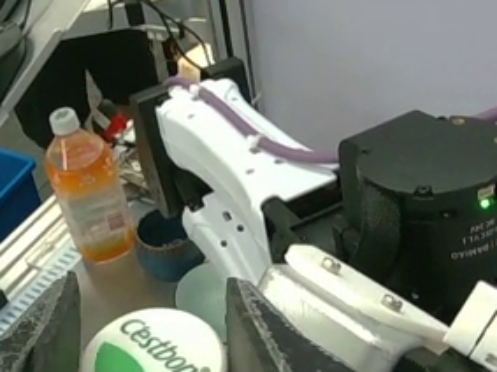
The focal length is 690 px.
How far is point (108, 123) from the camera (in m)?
1.026
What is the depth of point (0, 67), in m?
0.560
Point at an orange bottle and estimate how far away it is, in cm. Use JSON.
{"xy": [83, 172], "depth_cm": 78.5}
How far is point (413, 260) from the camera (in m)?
0.250
